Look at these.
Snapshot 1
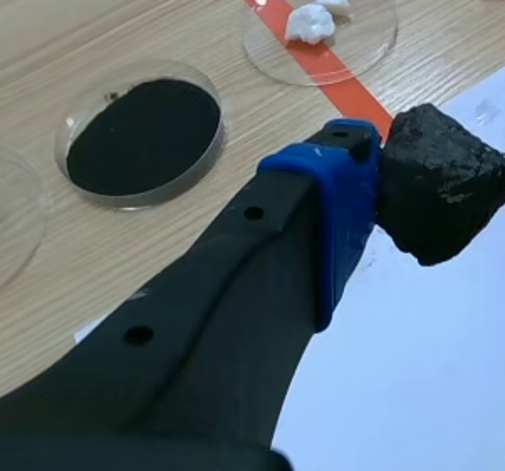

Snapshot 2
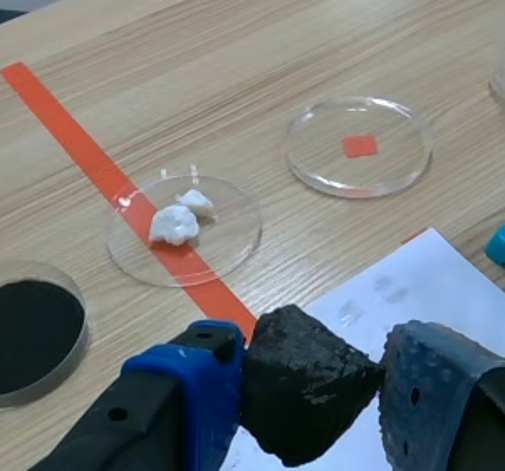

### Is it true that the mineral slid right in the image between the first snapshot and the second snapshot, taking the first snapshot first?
no

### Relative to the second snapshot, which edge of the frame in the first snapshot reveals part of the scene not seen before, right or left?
left

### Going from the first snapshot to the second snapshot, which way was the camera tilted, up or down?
up

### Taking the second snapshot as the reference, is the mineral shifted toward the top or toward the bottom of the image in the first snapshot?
toward the top

